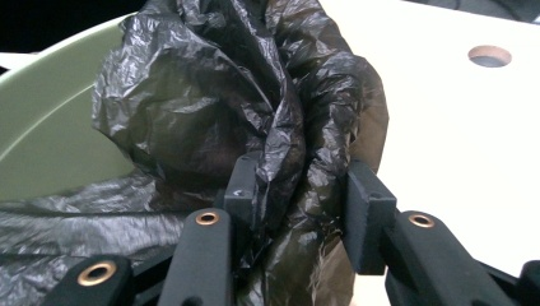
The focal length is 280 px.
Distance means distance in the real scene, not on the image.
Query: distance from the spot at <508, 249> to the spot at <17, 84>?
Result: Between the spot at <508, 249> and the spot at <17, 84>, the distance is 38.1cm.
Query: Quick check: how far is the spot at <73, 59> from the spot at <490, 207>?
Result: A straight line from the spot at <73, 59> to the spot at <490, 207> would be 35.8cm long.
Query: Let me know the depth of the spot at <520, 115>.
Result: Looking through the camera, the spot at <520, 115> is about 29.8cm away.
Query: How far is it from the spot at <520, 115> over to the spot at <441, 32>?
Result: The distance of the spot at <520, 115> from the spot at <441, 32> is about 17.6cm.
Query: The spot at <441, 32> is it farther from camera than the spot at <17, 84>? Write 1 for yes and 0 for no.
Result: 1
